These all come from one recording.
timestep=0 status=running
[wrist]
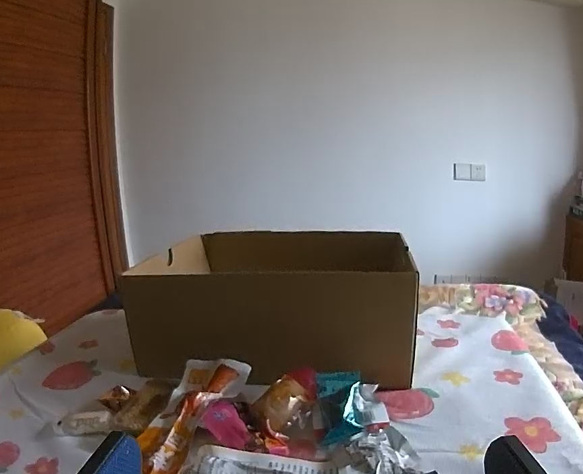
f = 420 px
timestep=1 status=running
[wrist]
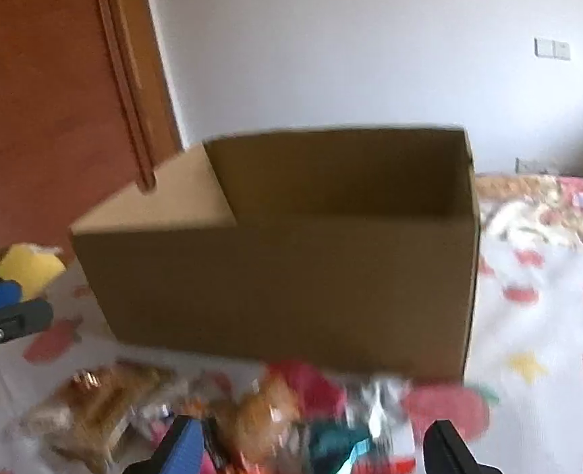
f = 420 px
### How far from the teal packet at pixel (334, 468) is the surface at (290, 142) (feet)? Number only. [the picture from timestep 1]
1.2

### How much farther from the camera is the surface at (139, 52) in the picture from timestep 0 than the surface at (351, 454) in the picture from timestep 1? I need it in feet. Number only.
6.6

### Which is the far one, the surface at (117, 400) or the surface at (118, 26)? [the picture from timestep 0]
surface at (118, 26)

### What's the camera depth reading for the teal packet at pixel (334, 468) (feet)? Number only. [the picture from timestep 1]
0.6

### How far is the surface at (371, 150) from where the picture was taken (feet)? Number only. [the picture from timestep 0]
6.9

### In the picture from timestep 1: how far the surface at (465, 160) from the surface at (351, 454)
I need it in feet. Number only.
0.8

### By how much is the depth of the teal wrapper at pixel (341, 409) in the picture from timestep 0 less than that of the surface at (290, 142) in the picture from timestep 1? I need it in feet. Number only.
0.5

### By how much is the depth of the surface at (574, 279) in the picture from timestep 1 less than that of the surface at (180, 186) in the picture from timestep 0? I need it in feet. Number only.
6.5

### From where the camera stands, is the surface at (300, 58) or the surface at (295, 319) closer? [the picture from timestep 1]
surface at (295, 319)

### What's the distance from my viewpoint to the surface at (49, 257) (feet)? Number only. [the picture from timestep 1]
2.3

